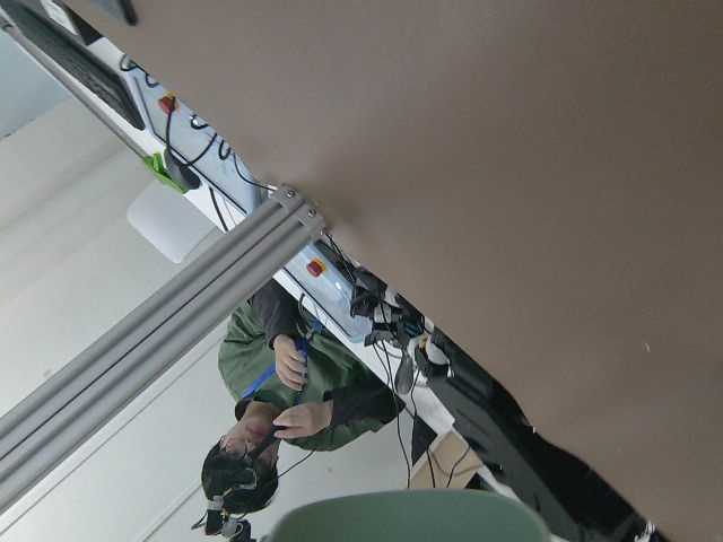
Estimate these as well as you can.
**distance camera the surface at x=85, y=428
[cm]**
50.9 centimetres

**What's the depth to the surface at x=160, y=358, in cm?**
54.3 centimetres

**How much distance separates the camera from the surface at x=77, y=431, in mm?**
506 millimetres

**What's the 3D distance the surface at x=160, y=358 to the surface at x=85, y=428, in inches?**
3.7 inches

